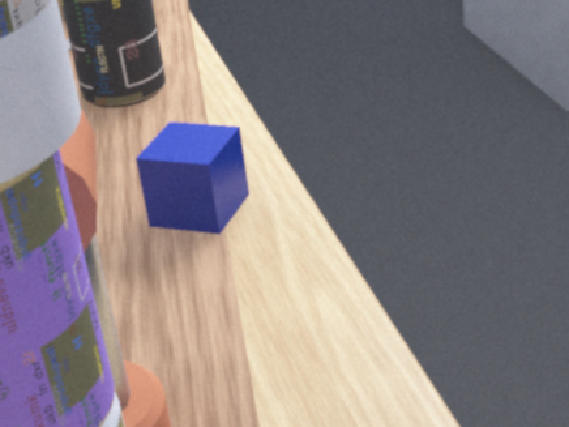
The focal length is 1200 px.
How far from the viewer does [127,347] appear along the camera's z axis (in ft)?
2.09

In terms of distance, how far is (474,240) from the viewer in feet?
6.93

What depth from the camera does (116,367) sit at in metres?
0.53

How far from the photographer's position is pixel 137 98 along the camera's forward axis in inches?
35.16

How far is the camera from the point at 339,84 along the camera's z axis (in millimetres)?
2724

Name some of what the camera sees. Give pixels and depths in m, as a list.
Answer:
- cube [193,176]: 0.709 m
- can [108,17]: 0.857 m

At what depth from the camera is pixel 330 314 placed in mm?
645

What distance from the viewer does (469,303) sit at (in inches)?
76.99

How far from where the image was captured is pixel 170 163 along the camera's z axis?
2.331 feet
